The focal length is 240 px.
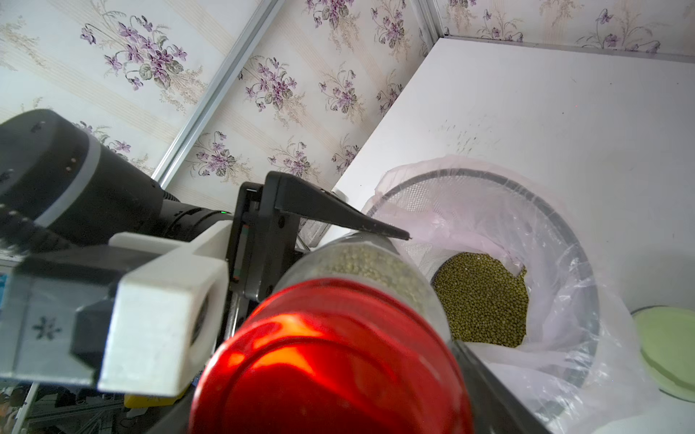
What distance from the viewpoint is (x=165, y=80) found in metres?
0.473

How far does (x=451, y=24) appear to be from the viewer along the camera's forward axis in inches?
27.23

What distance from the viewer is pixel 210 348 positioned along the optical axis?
0.085 metres

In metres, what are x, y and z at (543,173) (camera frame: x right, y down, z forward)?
(0.361, -0.072, 0.454)

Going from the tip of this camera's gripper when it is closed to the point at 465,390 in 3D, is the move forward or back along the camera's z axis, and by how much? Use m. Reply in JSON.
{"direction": "back", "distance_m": 0.034}

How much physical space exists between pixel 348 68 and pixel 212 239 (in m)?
0.678

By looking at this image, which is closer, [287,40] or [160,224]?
[160,224]

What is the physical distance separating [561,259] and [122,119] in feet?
2.276

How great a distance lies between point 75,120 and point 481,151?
78.6 cm

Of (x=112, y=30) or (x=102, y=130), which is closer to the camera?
(x=112, y=30)

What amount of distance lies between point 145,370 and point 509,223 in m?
0.291

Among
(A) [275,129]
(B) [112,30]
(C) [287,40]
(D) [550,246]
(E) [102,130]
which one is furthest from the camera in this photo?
(A) [275,129]

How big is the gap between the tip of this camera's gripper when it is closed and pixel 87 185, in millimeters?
145

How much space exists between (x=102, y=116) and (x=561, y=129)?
0.860 meters

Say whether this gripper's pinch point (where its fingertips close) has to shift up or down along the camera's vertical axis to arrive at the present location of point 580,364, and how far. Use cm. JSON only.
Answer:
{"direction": "down", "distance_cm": 4.3}

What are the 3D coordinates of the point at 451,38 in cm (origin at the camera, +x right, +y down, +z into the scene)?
(29.0, -47.2, 69.8)

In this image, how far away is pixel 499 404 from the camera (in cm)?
6.0

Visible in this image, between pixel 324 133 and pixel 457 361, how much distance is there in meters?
0.717

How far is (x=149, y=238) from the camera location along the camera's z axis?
0.312 feet

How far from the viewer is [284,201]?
140 mm

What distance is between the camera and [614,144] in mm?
408

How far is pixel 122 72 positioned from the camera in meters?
0.436

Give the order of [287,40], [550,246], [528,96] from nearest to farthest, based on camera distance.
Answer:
[550,246]
[528,96]
[287,40]

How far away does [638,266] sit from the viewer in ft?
1.139

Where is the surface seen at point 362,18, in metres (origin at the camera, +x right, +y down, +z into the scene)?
(0.031, -0.468, 0.622)

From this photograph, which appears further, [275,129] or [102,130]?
[275,129]

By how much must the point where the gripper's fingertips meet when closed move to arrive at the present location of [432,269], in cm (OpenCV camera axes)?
(15.8, 4.6, 37.3)
